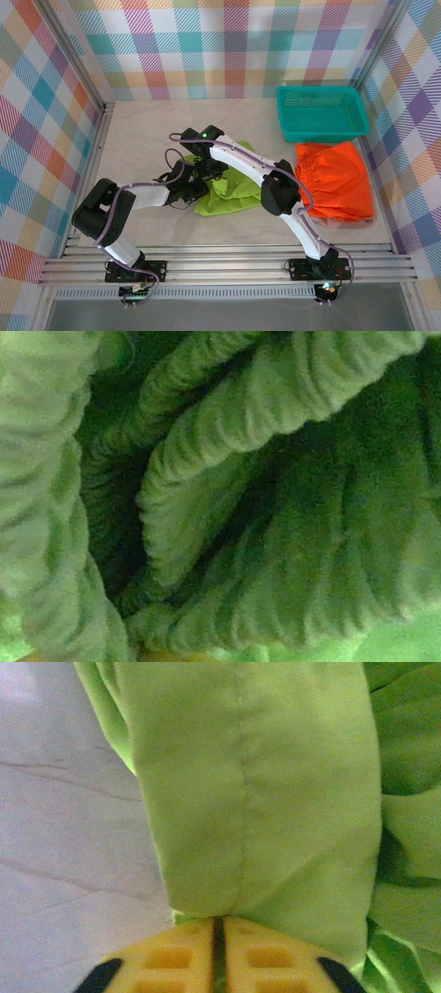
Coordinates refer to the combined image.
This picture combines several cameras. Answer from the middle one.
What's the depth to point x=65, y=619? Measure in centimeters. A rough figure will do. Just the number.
6
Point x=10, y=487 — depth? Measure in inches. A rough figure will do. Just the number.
2
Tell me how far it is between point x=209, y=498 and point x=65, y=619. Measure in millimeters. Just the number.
38
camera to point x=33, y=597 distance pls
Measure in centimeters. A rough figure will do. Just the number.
6
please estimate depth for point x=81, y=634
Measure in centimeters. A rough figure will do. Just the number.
6
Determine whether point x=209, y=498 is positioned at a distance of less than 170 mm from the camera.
yes
